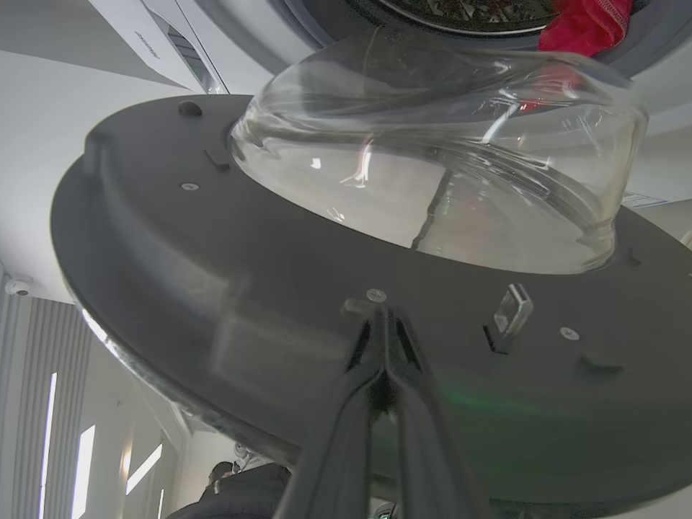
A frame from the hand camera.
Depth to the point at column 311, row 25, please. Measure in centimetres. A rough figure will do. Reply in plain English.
In camera coordinates, the point at column 311, row 25 has a depth of 33 cm.
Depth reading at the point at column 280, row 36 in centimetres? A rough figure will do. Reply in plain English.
The point at column 280, row 36 is at a depth of 34 cm.
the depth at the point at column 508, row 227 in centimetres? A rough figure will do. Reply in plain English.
In camera coordinates, the point at column 508, row 227 has a depth of 19 cm.
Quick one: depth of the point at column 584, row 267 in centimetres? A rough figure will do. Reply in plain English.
Seen from the camera, the point at column 584, row 267 lies at a depth of 19 cm.
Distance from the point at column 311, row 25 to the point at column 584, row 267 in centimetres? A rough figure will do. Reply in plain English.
distance from the point at column 584, row 267 to the point at column 311, row 25 is roughly 30 cm
